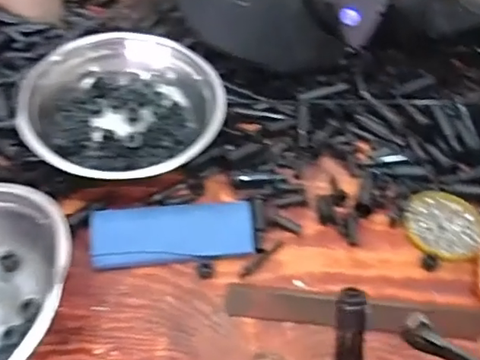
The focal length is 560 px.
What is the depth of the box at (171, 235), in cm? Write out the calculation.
Endpoints: (88, 240), (254, 227)
Actual size ~ 17.2 cm
Apparent size = sqrt((254 - 88)**2 + (240 - 227)**2) = 167 px
Distance = focal length * actual size / apparent size = 560 * 17.2 / 167 = 57.7 cm
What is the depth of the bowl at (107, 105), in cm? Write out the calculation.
Endpoints: (16, 105), (226, 105)
Actual size ~ 24.2 cm
Apparent size = 226 - 16 = 210 px
Distance = focal length * actual size / apparent size = 560 * 24.2 / 210 = 64.5 cm
